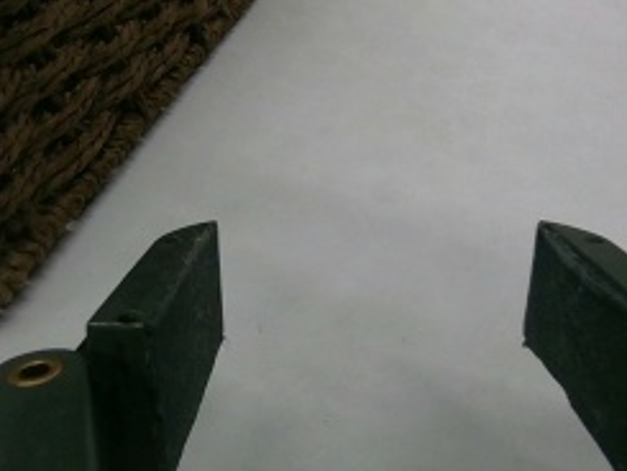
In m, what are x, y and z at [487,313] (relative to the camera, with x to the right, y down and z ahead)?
(0.046, 0.020, 0.144)

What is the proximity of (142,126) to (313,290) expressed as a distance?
8.1 centimetres

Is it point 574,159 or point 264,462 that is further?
point 574,159

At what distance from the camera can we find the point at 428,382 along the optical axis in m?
0.131

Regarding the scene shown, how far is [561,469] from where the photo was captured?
0.118 m

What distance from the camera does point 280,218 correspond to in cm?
16.6

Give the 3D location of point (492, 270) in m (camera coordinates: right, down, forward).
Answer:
(0.050, 0.010, 0.154)

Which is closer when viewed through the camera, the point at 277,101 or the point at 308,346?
the point at 308,346

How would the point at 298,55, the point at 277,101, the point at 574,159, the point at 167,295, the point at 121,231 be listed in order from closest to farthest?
1. the point at 167,295
2. the point at 121,231
3. the point at 574,159
4. the point at 277,101
5. the point at 298,55

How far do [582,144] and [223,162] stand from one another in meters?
0.123

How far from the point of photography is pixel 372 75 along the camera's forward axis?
0.217 m

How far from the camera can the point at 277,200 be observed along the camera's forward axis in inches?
6.74

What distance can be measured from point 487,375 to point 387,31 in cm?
16.4

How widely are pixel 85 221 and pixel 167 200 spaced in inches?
0.95

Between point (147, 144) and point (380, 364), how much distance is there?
4.30 inches

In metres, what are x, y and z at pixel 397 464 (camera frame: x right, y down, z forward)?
(0.018, 0.049, 0.119)

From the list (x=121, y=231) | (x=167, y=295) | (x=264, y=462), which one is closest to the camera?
(x=167, y=295)

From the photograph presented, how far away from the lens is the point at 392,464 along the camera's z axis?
4.68 inches

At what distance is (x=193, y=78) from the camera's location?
21.5 centimetres

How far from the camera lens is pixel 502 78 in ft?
0.713

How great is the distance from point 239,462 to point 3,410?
6.9 centimetres

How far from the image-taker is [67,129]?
0.495 ft
